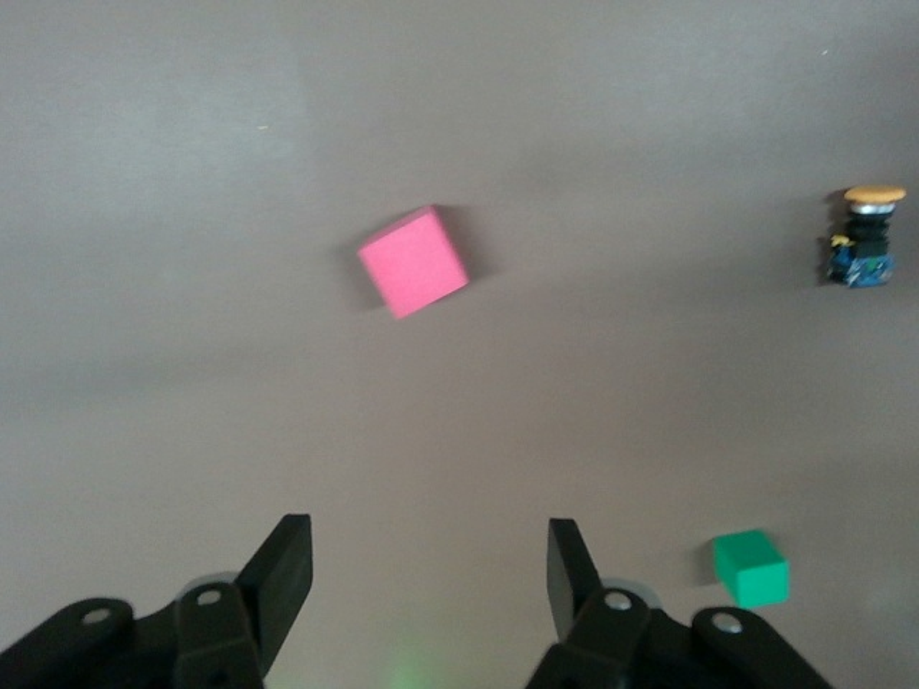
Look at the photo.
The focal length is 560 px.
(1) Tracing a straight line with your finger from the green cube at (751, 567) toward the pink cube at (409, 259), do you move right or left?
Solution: left
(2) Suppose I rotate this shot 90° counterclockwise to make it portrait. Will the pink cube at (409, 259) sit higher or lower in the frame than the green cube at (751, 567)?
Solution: lower
